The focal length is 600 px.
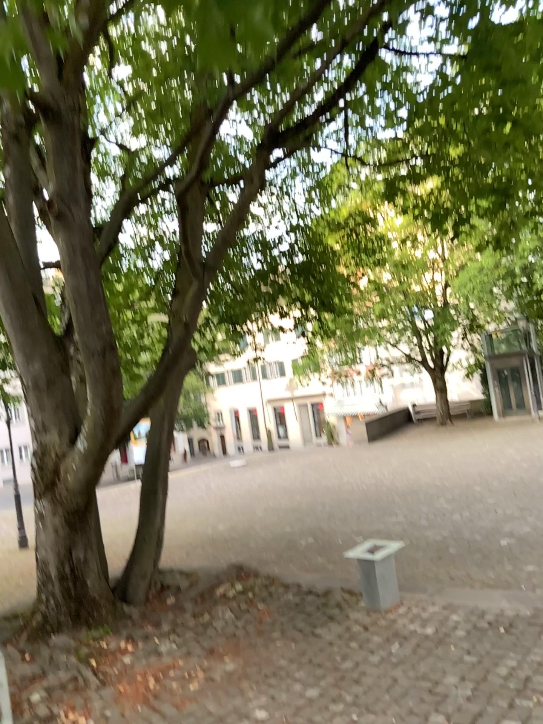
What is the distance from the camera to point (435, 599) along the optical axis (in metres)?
4.20

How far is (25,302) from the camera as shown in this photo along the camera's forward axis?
13.9 ft

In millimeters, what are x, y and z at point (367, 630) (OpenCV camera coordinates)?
(607, 1729, 3850)

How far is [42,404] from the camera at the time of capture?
14.1ft

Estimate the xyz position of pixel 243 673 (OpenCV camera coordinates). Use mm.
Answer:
(-173, 1851, 3564)

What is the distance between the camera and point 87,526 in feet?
14.8

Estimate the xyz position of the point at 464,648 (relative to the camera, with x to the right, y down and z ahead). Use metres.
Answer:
(1.09, 1.64, 3.44)

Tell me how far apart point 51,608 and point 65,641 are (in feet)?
1.17

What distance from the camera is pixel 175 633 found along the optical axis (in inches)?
165

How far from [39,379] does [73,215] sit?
131cm

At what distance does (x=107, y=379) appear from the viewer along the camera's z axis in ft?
12.7

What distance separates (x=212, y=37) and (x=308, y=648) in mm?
3500

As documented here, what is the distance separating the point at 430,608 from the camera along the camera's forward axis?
4.07 meters

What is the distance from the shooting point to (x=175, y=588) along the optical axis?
492cm

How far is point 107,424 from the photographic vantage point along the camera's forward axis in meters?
4.00
